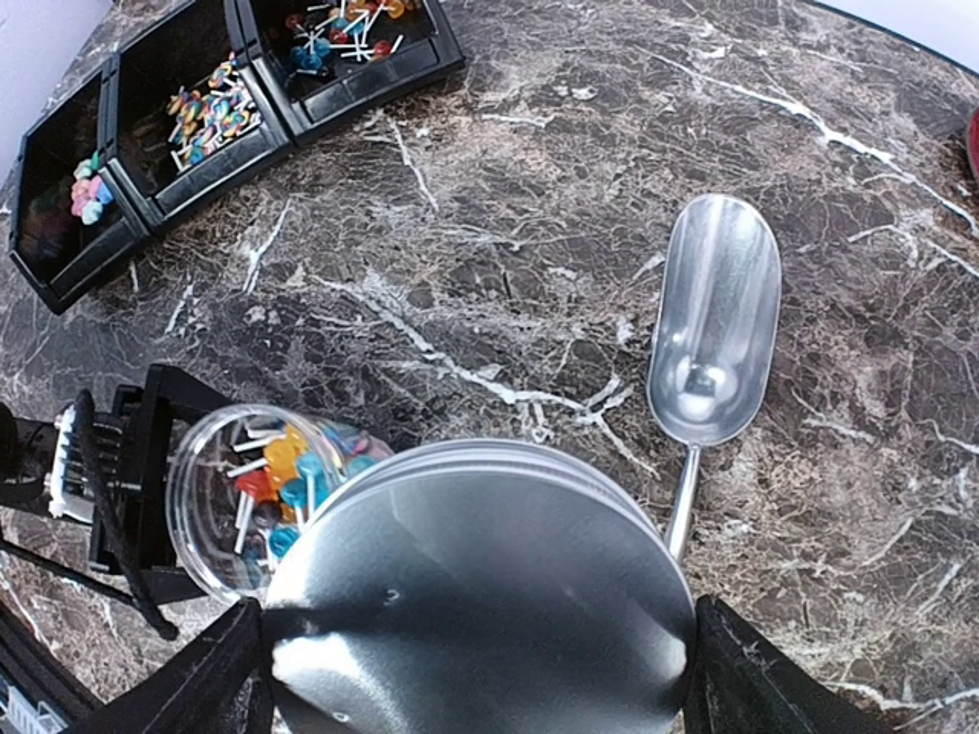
Direction check: does moving the lid located at (474,589) to the scoop located at (716,329) mean going left or right in the image?
Answer: right
Toward the lid located at (474,589): does the scoop located at (716,329) go closer to the camera or farther from the camera?
Answer: closer
To bring the lid located at (474,589) over to the scoop located at (716,329), does the robot need to move it down or up in the image?
Answer: up
